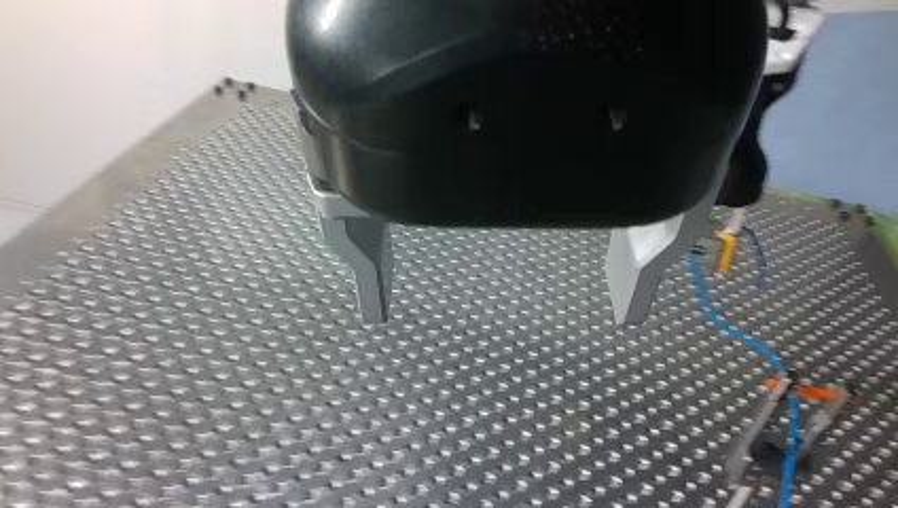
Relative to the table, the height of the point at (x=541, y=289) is 0.0 inches.
